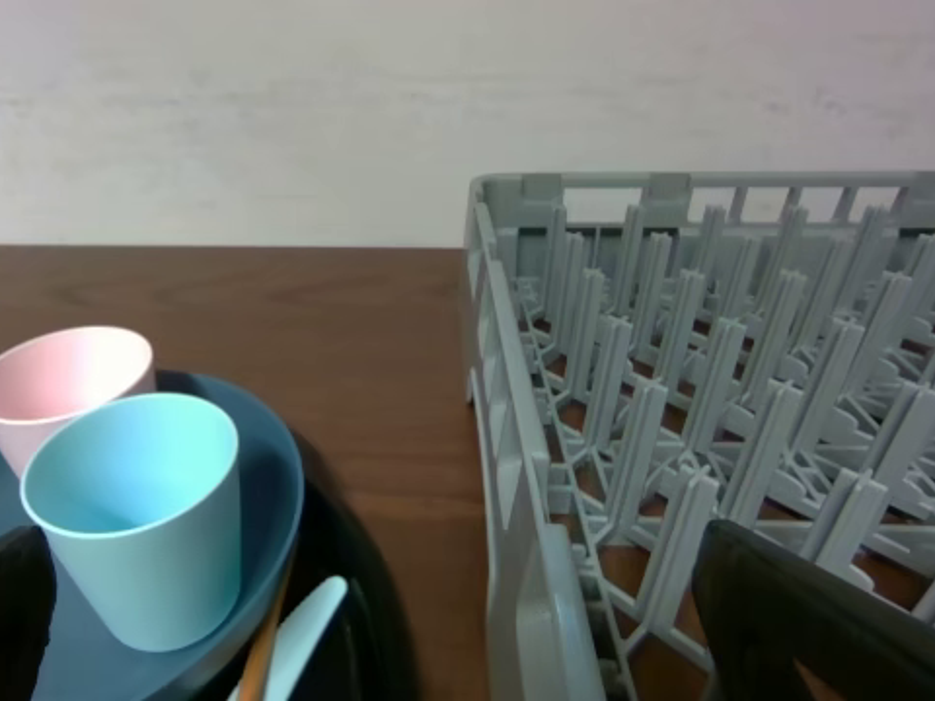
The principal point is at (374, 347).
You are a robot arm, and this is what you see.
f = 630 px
What are the camera-frame x, y, z coordinates of the cup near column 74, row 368, in millimeters? The axes are x right, y down, z forward.
-141, 10, 296

